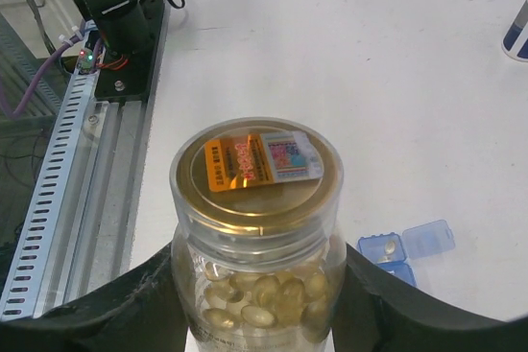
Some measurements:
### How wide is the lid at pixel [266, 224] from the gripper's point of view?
3.6 centimeters

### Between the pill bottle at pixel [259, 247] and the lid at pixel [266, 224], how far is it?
0.7 centimeters

